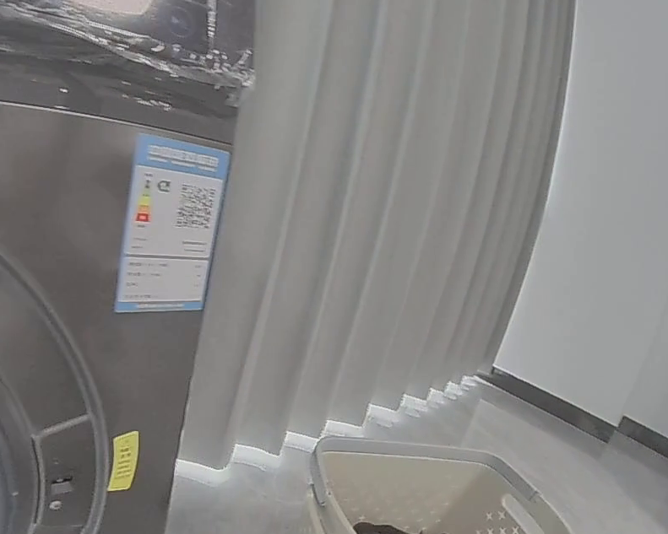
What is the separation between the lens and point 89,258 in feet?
0.725

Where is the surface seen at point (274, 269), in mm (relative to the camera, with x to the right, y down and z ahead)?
(-122, 4, 908)

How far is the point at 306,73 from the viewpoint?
846 mm

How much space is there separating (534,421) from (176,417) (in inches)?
83.37

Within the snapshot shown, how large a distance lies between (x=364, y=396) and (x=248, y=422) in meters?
0.457

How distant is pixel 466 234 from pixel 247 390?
3.393ft

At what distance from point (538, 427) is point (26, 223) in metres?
2.194

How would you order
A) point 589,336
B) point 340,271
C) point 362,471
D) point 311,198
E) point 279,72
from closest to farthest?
point 362,471
point 279,72
point 311,198
point 340,271
point 589,336

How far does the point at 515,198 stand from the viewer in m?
1.912

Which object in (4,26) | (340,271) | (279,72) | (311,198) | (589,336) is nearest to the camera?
(4,26)

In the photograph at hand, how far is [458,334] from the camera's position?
184.0 centimetres

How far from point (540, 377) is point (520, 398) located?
0.489 feet

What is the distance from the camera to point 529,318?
230.5cm

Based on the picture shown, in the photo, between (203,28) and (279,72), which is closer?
(203,28)

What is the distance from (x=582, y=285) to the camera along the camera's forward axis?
2.147m

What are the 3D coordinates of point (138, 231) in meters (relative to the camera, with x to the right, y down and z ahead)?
(-0.113, -0.023, 0.240)

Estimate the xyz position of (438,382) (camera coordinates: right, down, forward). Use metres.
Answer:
(0.460, 0.479, 1.879)

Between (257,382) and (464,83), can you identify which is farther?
(464,83)

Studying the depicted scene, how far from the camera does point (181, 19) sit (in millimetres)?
223

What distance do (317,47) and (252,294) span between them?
51.5 cm

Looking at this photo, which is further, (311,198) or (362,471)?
(311,198)

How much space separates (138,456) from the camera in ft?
0.920

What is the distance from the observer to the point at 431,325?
65.85 inches
